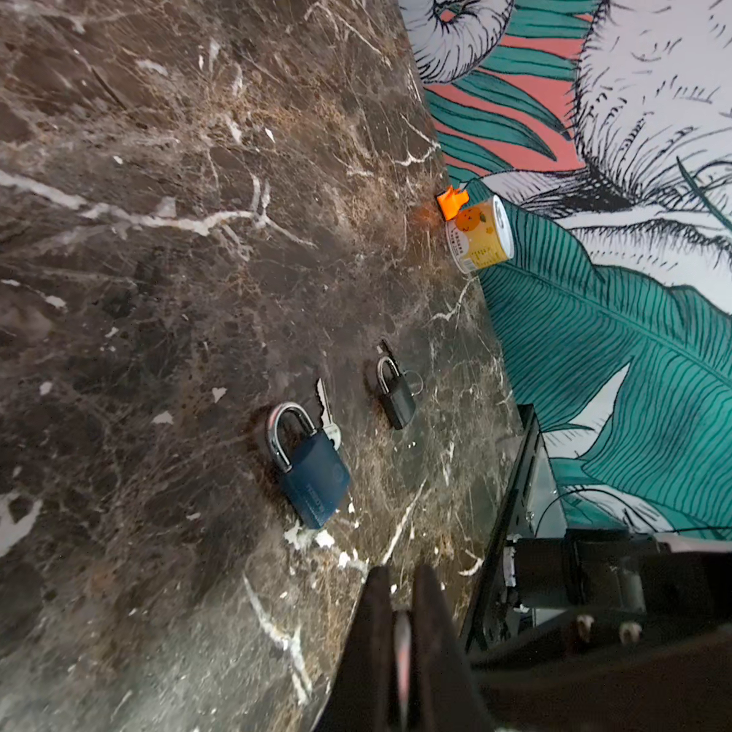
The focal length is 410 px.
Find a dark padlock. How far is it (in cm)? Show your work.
Position in the image: (315, 477)
Endpoints: (280, 478), (333, 446)
Span in the image = √((333 − 280)² + (478 − 446)²) = 62 px
Actual span ≈ 3.3 cm
Depth = focal length × actual span ÷ span in the image = 410 × 3.3 ÷ 62 = 21.8 cm
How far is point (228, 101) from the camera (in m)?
0.240
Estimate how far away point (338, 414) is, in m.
0.267
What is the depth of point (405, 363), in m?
0.357
